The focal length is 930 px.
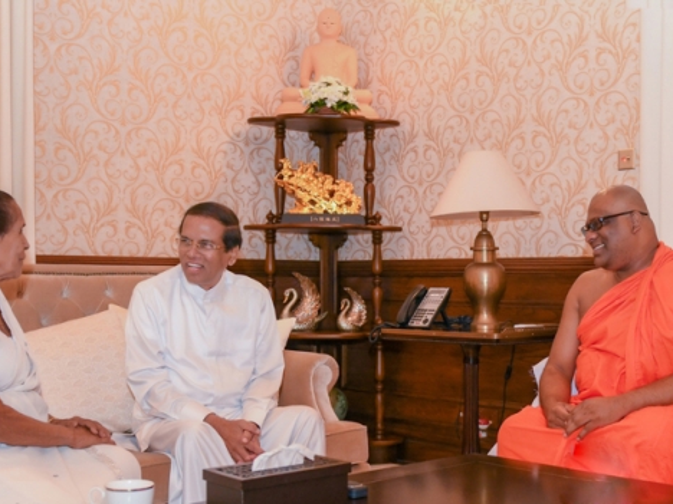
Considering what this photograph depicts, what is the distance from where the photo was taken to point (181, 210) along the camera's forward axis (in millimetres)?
4898

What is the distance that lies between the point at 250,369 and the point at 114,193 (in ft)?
5.66

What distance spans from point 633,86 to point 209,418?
2445 mm

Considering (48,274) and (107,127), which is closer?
(48,274)

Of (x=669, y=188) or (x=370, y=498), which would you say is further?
(x=669, y=188)

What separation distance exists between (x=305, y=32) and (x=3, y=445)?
11.7ft

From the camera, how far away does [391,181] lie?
5220mm

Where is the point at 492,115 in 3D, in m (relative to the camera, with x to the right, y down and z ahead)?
(0.79, -0.69, 4.73)

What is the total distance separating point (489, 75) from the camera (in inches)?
187

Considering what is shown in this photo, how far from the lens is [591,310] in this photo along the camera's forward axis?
3322mm

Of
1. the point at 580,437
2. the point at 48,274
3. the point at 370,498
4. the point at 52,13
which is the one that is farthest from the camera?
the point at 52,13

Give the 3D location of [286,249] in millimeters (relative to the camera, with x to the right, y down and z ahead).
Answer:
(-289, -17, 5372)

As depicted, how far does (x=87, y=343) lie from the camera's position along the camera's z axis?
3.32 m

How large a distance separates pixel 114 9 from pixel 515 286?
8.03 ft

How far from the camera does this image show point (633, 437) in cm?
284

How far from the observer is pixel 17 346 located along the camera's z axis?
2.48 m

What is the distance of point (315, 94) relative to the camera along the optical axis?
475 centimetres

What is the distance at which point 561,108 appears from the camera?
14.6 ft

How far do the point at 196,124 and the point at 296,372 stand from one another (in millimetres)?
1945

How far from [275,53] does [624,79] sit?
199 cm

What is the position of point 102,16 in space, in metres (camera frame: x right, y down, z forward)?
(-1.17, -1.19, 4.62)

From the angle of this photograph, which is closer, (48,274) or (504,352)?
(48,274)

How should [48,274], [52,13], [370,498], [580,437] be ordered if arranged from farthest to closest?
[52,13]
[48,274]
[580,437]
[370,498]
